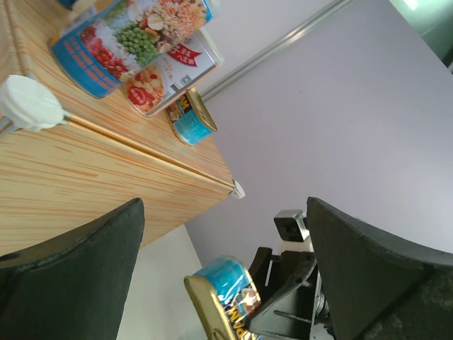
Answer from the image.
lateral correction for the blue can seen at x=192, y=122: left
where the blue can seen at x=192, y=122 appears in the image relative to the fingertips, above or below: above
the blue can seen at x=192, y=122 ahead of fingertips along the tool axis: 23.4 cm
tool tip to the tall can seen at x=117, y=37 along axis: 14.9 cm
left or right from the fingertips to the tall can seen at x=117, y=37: left
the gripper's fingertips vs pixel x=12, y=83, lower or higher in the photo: lower
